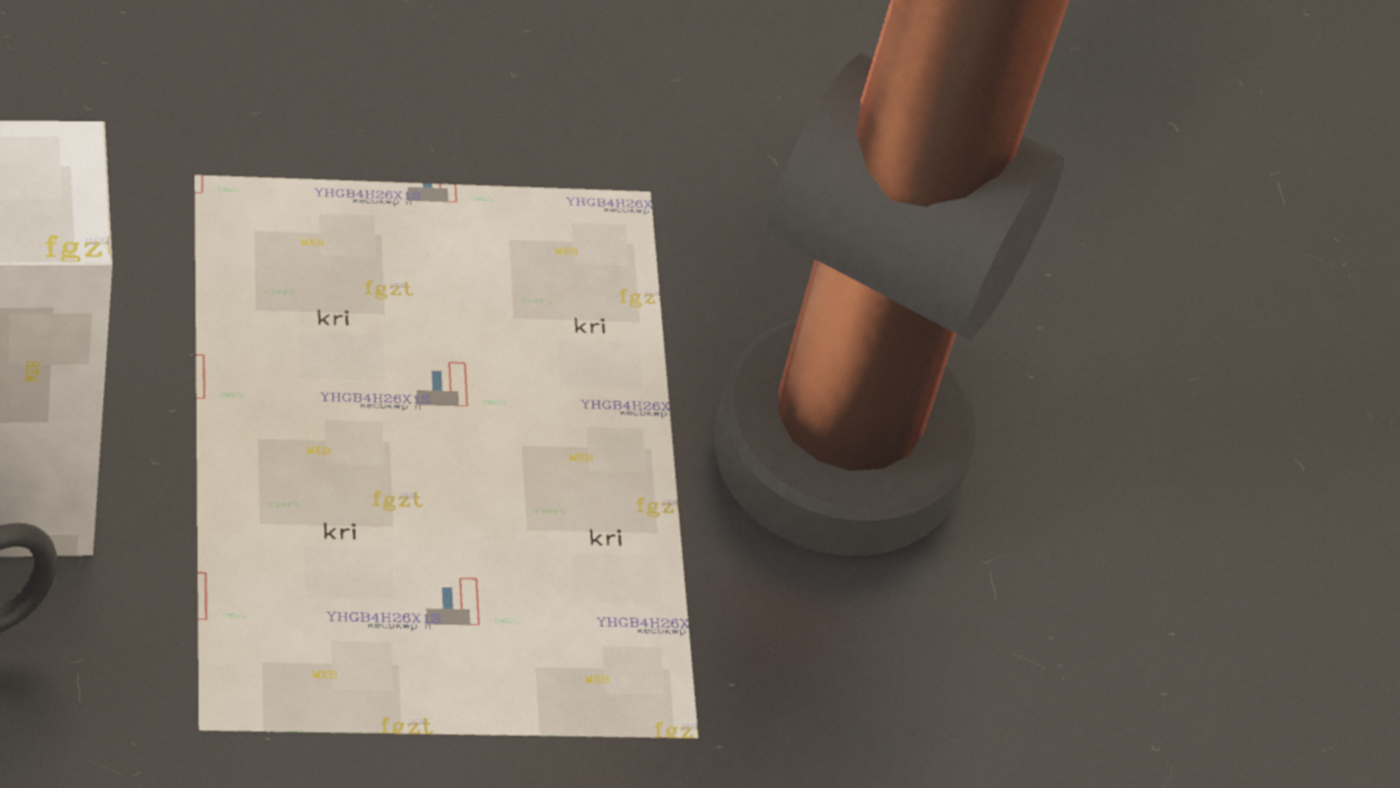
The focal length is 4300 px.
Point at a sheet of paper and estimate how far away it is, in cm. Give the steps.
Location: (435, 463)
Edge pixels: (197, 458), (672, 454)
Size in pixels = sqrt((672 - 197)^2 + (458 - 454)^2) = 475 px
Actual size ≈ 21.0 cm
Depth = focal length * actual size / size in pixels = 4300 * 21.0 / 475 = 190.1 cm
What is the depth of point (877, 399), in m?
1.83
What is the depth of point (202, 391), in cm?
189.0
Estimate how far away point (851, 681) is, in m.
1.85
